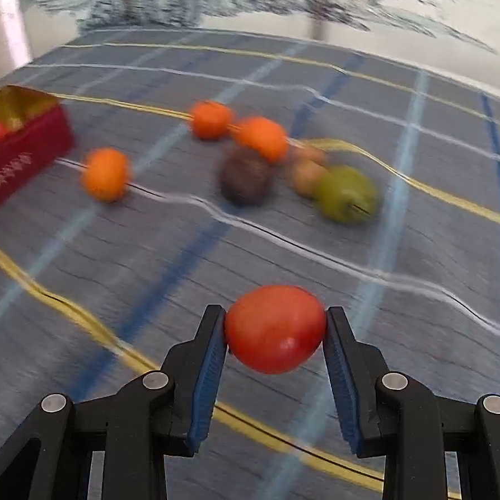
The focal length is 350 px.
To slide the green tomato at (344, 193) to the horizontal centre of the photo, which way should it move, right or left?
left
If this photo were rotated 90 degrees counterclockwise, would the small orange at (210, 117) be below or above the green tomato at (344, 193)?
below
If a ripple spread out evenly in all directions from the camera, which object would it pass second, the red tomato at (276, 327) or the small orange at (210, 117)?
the small orange
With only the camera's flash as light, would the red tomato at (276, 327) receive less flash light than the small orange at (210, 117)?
no
